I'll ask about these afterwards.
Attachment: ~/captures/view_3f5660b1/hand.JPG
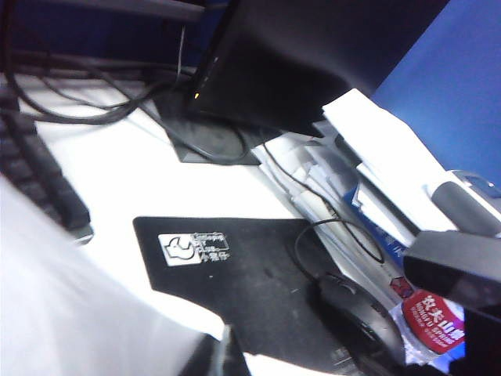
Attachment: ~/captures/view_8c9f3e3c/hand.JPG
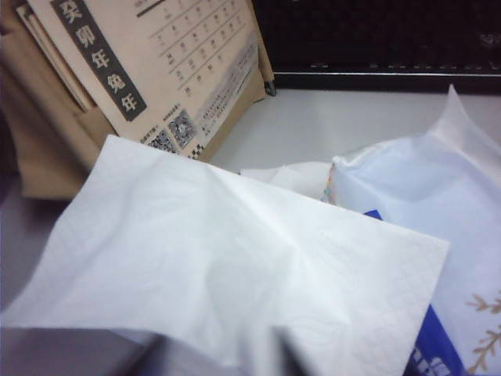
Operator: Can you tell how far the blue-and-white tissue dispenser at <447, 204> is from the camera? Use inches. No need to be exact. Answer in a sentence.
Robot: The depth of the blue-and-white tissue dispenser at <447, 204> is 6 inches.
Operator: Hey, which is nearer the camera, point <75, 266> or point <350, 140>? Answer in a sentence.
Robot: Comparing point <75, 266> and point <350, 140>, the smaller distance from the camera belongs to point <75, 266>.
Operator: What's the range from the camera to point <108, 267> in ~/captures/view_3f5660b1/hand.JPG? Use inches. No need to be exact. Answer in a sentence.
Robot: The estimated depth of point <108, 267> in ~/captures/view_3f5660b1/hand.JPG from the camera is 11 inches.
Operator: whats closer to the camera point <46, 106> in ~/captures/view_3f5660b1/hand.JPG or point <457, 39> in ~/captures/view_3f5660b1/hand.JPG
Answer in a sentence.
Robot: Measured from the camera, the closer of point <46, 106> in ~/captures/view_3f5660b1/hand.JPG and point <457, 39> in ~/captures/view_3f5660b1/hand.JPG is point <46, 106> in ~/captures/view_3f5660b1/hand.JPG.
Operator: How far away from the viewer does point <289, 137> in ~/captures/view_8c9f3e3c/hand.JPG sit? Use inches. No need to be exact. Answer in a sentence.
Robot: The camera is separated from point <289, 137> in ~/captures/view_8c9f3e3c/hand.JPG by 12 inches.
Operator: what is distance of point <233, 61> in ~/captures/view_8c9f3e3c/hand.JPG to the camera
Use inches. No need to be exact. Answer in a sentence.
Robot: The z-distance from the camera to point <233, 61> in ~/captures/view_8c9f3e3c/hand.JPG is 11 inches.
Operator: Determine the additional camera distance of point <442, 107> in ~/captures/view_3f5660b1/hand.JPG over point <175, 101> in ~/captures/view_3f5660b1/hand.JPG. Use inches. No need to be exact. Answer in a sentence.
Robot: Relative to point <175, 101> in ~/captures/view_3f5660b1/hand.JPG, point <442, 107> in ~/captures/view_3f5660b1/hand.JPG is further back by 4 inches.
